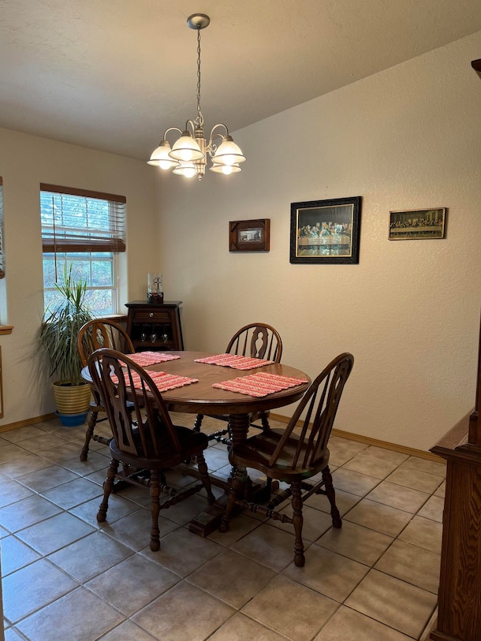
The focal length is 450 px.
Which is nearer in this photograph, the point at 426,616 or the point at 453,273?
the point at 426,616

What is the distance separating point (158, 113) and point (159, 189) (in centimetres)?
123

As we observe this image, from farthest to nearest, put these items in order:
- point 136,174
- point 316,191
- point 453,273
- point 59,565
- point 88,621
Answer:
point 136,174, point 316,191, point 453,273, point 59,565, point 88,621

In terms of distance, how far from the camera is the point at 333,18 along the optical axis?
2.56 m

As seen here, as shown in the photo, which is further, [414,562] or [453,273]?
[453,273]

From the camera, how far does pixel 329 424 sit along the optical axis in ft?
7.24

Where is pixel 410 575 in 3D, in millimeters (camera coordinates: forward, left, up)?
(2069, -770, -1154)

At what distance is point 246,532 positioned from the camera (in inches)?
93.5

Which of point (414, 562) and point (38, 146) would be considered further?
point (38, 146)

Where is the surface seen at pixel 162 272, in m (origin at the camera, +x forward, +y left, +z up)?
(4.91, 0.85, 0.52)

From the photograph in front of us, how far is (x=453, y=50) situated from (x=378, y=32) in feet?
2.02

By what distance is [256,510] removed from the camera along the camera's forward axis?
2.23 m

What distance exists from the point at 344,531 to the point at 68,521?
1476 millimetres

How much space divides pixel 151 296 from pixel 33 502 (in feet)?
7.42

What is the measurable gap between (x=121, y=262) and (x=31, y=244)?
1.01 m

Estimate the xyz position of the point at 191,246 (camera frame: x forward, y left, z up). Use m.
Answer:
(4.60, 0.50, 0.76)

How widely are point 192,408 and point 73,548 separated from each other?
0.91 m

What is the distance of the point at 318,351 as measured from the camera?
3.84 m

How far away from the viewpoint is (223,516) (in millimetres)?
2372

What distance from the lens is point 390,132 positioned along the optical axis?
3.29 m

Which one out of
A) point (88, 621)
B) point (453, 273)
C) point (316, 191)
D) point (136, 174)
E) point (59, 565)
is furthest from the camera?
point (136, 174)

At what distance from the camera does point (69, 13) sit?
2.30 meters

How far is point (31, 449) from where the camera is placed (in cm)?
339
